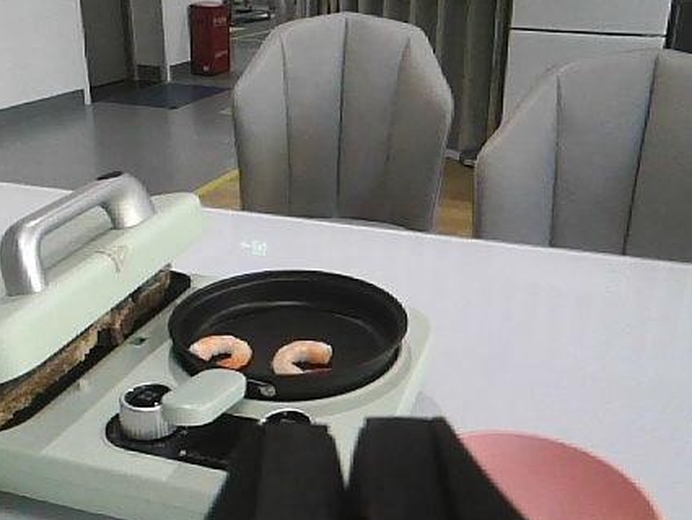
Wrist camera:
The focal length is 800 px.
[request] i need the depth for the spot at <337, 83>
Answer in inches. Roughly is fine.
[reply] 73
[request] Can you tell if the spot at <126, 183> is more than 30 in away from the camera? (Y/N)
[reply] N
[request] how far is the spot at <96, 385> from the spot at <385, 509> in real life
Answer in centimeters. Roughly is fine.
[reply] 44
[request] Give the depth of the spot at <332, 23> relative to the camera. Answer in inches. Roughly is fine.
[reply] 73
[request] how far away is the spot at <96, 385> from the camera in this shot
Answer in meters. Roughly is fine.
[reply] 0.50
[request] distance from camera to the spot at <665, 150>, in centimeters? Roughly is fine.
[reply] 128
